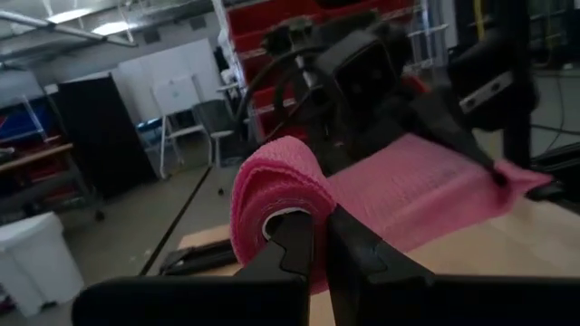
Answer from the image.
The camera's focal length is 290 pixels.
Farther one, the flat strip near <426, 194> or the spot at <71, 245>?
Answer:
spot at <71, 245>
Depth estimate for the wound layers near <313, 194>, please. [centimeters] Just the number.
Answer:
9.5
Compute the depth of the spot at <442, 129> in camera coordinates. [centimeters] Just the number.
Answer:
17.9
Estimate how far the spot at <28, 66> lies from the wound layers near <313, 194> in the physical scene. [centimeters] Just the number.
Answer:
617.2
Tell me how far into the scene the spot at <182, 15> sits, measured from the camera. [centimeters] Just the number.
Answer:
477.4
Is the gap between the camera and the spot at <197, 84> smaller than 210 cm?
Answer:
Nope
